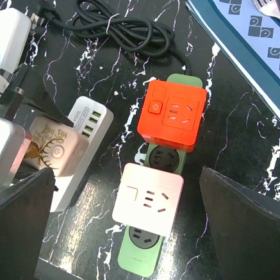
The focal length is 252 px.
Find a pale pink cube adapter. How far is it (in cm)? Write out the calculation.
Pixel: (148, 199)
Opposite edges: (118, 192), (177, 207)
Apparent span = sqrt((177 - 118)^2 + (207 - 192)^2) = 61 px
Physical span ≈ 5.9 cm
Distance from the camera = focal length * physical span / apparent span = 252 * 5.9 / 61 = 24.4 cm
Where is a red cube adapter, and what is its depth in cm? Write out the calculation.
Pixel: (172, 115)
Opposite edges: (142, 107), (200, 121)
Apparent span = sqrt((200 - 142)^2 + (121 - 107)^2) = 60 px
Physical span ≈ 5.9 cm
Distance from the camera = focal length * physical span / apparent span = 252 * 5.9 / 60 = 24.8 cm
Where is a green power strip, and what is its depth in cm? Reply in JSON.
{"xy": [143, 256], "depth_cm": 29.1}
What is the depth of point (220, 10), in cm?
34.9
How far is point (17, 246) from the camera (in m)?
0.10
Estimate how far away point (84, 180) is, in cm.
35.4
